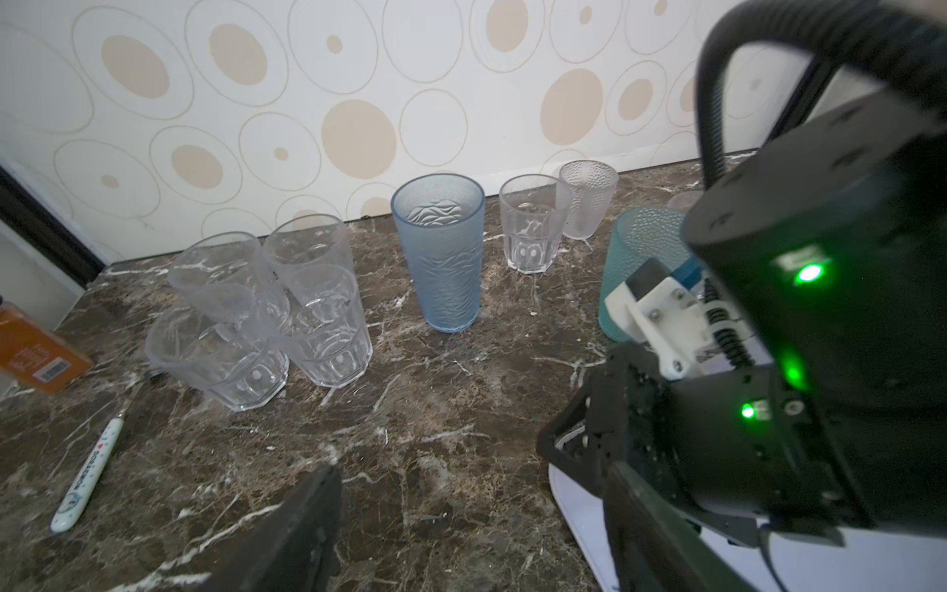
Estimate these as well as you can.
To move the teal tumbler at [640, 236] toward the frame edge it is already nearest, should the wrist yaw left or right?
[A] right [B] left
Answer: B
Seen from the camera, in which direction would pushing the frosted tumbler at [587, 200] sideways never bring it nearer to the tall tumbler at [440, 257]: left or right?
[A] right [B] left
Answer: A
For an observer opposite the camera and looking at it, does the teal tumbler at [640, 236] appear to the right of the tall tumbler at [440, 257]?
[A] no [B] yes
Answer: A
